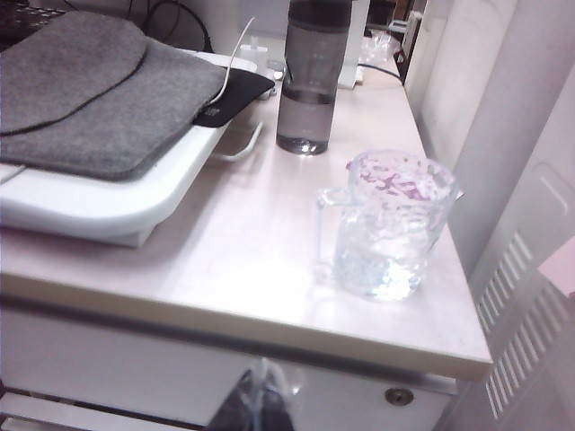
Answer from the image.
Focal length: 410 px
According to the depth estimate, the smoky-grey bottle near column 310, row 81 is 0.48 metres from the camera.
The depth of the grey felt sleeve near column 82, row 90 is 0.41 metres.
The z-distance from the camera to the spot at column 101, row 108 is 0.39 metres.
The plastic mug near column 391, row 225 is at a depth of 0.28 metres.
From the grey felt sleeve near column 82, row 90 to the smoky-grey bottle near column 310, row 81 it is 0.24 metres.
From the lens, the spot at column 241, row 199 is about 0.42 metres away.
